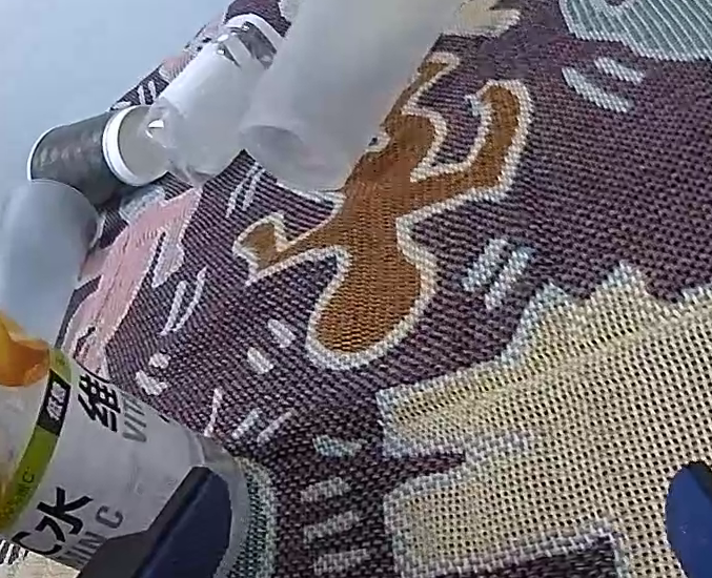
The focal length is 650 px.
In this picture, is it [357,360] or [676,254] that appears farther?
[357,360]

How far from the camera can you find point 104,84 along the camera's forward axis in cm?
197.3

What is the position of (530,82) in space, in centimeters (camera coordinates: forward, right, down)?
(26.6, 7.5, -9.1)

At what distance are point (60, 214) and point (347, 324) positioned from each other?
31.7 cm

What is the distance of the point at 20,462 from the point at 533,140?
21.0 centimetres

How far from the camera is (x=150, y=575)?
8.9cm

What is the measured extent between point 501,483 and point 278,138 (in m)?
0.185

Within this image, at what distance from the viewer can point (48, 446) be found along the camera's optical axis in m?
0.157

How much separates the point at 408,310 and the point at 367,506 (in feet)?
0.234

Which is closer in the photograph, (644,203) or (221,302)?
(644,203)

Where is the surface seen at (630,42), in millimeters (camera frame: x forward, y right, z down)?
(241, 113, -105)

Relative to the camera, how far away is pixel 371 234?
268 millimetres

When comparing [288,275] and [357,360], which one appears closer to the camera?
[357,360]

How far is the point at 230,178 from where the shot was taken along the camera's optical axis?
1.318 ft

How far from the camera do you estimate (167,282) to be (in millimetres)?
369

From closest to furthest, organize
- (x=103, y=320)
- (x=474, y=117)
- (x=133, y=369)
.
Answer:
(x=474, y=117) < (x=133, y=369) < (x=103, y=320)

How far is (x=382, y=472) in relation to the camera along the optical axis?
19.3cm

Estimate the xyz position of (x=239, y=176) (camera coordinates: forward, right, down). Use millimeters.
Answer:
(393, -73, -69)

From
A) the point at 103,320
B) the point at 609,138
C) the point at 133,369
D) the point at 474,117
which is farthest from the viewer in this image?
the point at 103,320

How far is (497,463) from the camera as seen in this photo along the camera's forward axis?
0.167 m

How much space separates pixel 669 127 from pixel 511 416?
11.5cm

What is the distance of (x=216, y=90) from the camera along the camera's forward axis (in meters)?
0.383

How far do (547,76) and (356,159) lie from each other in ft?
0.312
